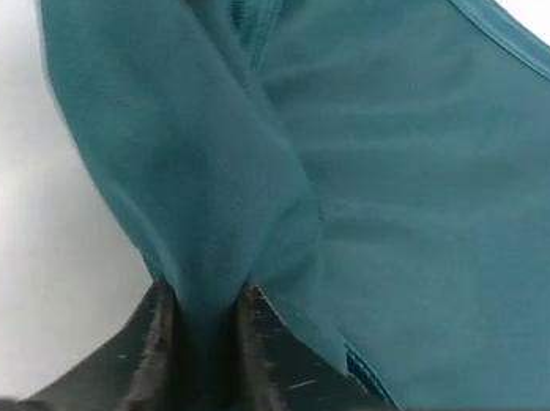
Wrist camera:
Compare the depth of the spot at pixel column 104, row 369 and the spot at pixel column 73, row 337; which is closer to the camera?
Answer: The spot at pixel column 104, row 369
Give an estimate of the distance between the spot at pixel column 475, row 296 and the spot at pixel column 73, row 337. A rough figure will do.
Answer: 131 mm
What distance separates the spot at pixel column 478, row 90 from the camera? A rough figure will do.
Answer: 208 mm
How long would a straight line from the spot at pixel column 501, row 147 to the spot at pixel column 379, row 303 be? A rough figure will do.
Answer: 67 mm
